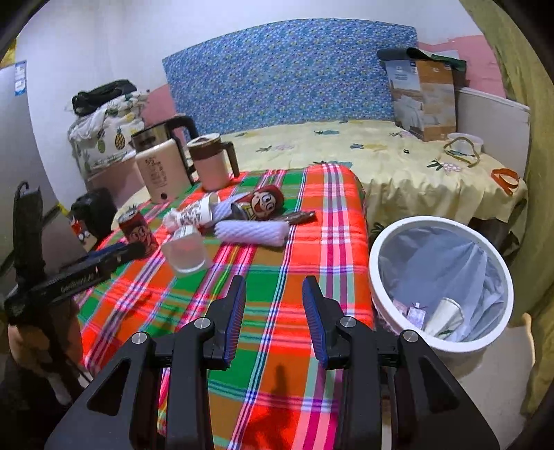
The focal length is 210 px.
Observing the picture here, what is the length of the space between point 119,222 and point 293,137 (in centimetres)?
110.5

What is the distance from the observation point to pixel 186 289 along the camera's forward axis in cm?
27.3

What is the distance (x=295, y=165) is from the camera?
79.0cm

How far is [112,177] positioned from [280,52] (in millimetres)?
1390

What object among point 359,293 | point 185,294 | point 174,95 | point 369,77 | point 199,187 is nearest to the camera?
point 359,293

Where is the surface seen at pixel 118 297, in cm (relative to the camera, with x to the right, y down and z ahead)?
(-25.0, 11.3, 27.2)

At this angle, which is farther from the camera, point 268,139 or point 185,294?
point 268,139

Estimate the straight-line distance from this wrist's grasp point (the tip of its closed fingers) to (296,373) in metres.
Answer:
0.106

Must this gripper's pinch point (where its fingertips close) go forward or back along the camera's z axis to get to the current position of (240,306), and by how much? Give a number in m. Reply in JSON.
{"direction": "back", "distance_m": 0.028}

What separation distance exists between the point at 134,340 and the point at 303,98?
5.180ft

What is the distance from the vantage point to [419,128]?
0.937 metres

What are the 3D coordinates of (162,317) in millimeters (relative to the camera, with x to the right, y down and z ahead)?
(-143, 116, 237)

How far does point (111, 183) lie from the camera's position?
105.2cm

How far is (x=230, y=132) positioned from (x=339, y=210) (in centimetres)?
141.3

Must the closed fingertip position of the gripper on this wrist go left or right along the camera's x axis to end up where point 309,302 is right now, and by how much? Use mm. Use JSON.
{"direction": "right", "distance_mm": 18}

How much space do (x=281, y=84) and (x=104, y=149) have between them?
1.227 m

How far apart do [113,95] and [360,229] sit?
1.453m

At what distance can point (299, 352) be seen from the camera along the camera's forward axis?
0.181m

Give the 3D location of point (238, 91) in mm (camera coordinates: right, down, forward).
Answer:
(-237, -1001, 1298)

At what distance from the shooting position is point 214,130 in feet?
4.919

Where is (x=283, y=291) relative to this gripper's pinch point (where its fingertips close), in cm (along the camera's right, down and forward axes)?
(1.4, 3.7, 11.8)

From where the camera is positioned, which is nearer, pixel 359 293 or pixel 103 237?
pixel 359 293

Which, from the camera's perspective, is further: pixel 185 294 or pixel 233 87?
pixel 233 87

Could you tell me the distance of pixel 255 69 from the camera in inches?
46.77

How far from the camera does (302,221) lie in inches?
13.74

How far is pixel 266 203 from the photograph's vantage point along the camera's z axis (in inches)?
14.06

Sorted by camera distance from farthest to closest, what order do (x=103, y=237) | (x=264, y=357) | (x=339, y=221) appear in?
1. (x=103, y=237)
2. (x=339, y=221)
3. (x=264, y=357)
